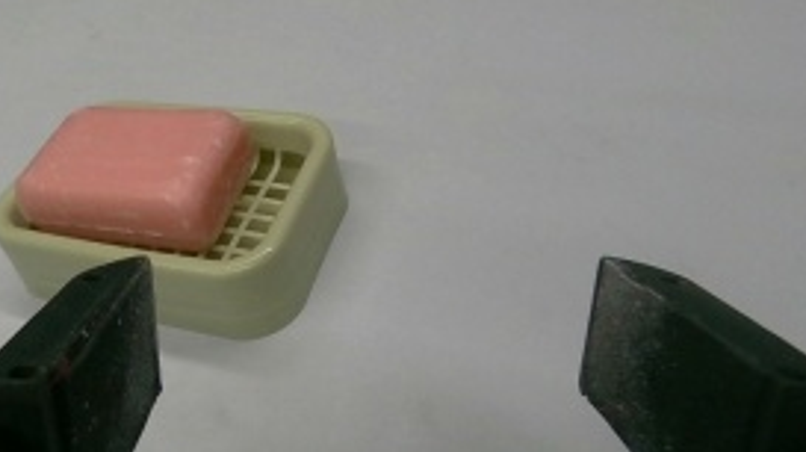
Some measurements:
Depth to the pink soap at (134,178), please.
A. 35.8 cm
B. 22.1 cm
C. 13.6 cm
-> B
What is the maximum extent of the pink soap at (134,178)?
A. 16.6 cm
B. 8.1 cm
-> B
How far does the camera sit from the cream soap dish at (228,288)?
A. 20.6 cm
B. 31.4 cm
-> A
